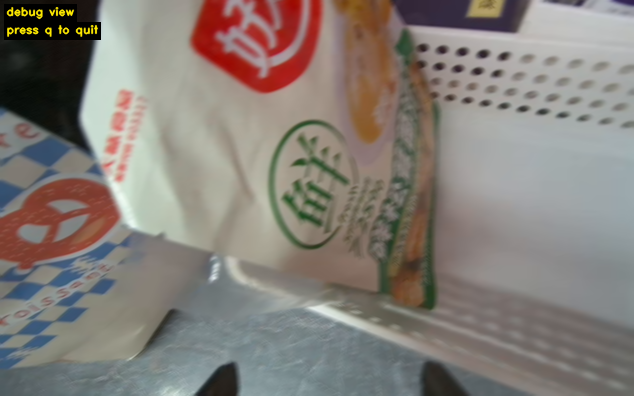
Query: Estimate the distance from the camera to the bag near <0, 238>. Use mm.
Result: 119 mm
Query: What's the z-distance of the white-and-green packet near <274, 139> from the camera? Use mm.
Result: 98 mm
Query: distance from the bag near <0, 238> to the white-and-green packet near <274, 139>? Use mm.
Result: 118 mm
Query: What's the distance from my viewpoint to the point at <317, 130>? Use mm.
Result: 112 mm
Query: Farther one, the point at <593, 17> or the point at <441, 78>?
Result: the point at <441, 78>
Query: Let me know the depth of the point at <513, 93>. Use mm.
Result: 244 mm
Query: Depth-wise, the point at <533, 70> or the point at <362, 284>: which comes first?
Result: the point at <362, 284>
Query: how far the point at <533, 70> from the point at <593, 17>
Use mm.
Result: 40 mm
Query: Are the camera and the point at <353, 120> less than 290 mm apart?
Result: yes
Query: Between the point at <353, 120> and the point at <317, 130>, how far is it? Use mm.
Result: 25 mm
